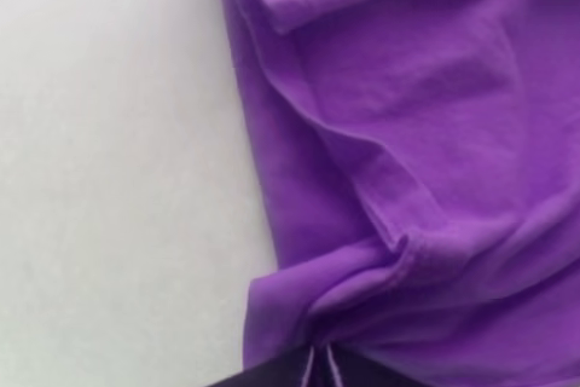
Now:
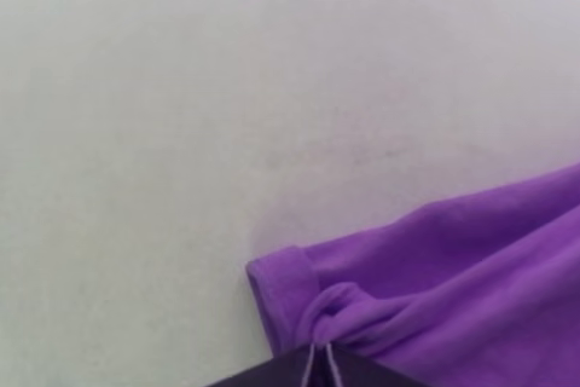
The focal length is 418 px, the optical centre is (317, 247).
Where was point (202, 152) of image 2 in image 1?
out of view
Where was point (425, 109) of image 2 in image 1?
out of view
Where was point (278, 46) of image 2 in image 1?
out of view
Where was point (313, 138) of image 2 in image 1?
out of view
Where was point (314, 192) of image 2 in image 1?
out of view
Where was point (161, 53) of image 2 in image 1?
out of view
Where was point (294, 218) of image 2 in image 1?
out of view
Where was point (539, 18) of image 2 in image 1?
out of view
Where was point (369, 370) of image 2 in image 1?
on the gripper
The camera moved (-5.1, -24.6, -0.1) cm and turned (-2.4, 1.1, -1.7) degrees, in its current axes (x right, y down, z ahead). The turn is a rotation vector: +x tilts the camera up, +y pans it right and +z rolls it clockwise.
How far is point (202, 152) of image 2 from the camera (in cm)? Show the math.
Match in image 1: out of view, so can't triangulate
Depth ≈ 13.3 cm
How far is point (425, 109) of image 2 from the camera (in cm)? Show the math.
Match in image 1: out of view, so can't triangulate
Depth ≈ 14.7 cm
